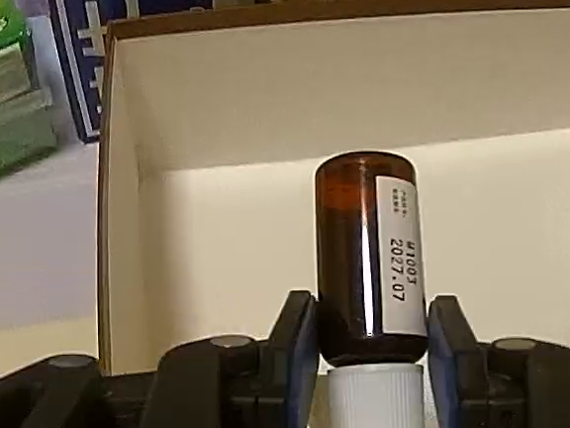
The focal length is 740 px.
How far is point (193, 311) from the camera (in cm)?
37.7
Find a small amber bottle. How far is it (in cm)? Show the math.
Location: (370, 236)
Edge pixels: (367, 151), (372, 361)
Span in pixels = sqrt((372 - 367)^2 + (361 - 151)^2) = 210 px
True span: about 4.5 cm
Distance = focal length * true span / span in pixels = 740 * 4.5 / 210 = 15.9 cm
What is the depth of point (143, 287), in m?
0.371
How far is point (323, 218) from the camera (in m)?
0.158
